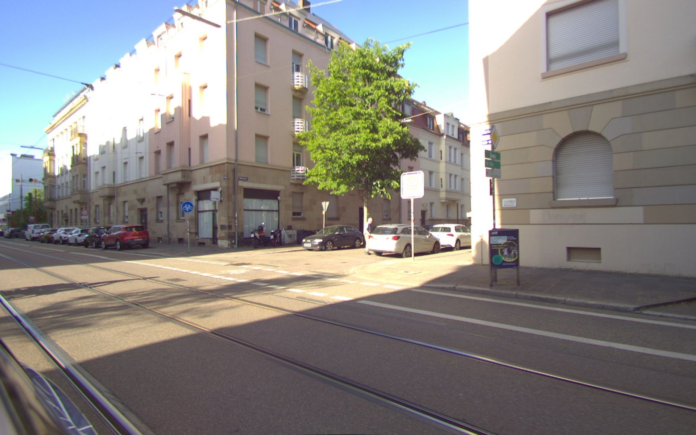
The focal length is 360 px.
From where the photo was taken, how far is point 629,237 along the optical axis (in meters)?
9.19

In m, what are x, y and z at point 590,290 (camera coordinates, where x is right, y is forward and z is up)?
(4.96, 7.25, -1.45)

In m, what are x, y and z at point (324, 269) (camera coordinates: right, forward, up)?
(-0.60, 12.02, -1.71)

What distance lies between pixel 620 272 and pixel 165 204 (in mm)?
27651

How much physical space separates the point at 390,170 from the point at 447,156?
22.7 metres

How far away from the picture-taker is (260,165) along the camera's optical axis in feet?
77.4

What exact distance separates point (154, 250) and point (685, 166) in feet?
77.4

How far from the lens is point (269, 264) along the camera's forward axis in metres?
13.4

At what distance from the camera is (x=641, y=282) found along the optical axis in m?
7.85

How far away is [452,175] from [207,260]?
35.2m

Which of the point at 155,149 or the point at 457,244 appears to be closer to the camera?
the point at 457,244

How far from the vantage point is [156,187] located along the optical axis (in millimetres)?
28687

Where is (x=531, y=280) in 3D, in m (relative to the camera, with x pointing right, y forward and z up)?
(4.43, 8.50, -1.46)

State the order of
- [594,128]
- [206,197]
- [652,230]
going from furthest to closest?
[206,197]
[594,128]
[652,230]

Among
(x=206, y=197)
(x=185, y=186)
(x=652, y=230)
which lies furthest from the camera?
(x=185, y=186)

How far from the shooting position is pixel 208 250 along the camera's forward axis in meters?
20.6

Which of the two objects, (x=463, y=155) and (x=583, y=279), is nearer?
(x=583, y=279)

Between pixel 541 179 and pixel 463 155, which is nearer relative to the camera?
pixel 541 179

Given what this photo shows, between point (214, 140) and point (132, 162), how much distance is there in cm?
1440

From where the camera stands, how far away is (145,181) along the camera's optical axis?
30.0 meters

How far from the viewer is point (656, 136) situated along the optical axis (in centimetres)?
884

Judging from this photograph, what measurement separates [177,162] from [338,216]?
12468 millimetres

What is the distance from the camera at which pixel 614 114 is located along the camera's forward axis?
30.9 feet
